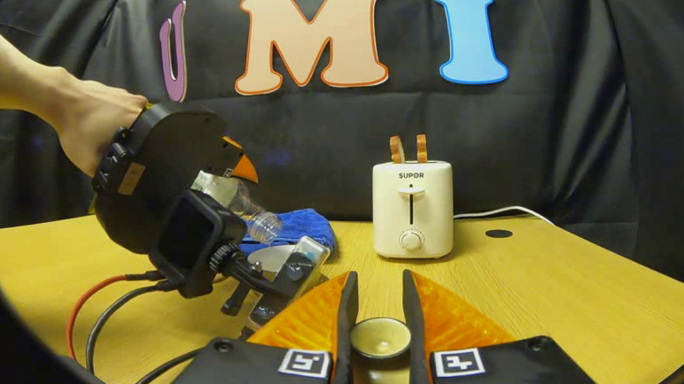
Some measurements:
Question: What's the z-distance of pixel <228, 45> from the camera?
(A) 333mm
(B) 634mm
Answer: (B) 634mm

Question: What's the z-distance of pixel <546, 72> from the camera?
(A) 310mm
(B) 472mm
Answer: (B) 472mm

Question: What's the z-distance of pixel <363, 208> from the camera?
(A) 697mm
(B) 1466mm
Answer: (A) 697mm

